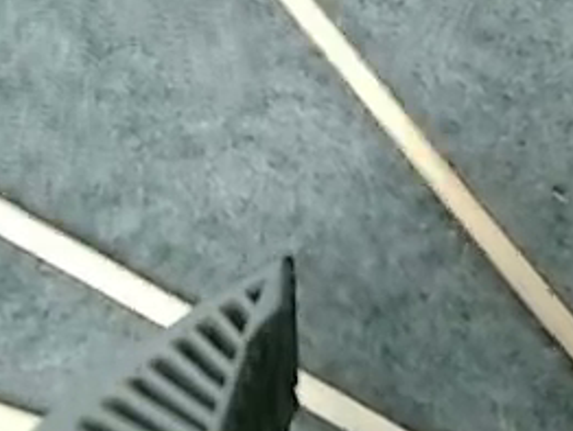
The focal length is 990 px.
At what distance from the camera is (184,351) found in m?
0.110

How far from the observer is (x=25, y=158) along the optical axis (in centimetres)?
21.5

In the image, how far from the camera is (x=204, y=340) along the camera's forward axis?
11.1 cm

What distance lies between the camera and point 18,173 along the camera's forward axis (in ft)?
0.703

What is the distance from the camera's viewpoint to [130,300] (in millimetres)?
209

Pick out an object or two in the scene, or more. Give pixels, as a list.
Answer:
- chopstick [445, 191]
